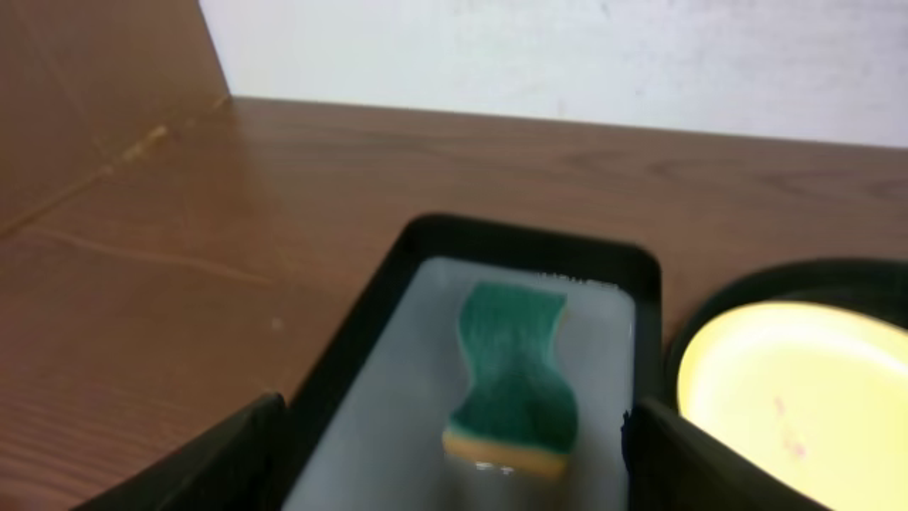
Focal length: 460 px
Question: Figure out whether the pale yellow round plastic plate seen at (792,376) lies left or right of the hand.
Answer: right

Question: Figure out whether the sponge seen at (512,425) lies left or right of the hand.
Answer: right

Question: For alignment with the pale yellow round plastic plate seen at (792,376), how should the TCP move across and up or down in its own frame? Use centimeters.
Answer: 20.9 right; 12.1 down

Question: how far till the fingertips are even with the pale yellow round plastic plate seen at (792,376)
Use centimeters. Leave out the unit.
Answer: 15.2

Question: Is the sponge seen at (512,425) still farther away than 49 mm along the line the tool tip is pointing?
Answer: Yes

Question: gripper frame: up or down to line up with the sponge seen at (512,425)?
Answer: down

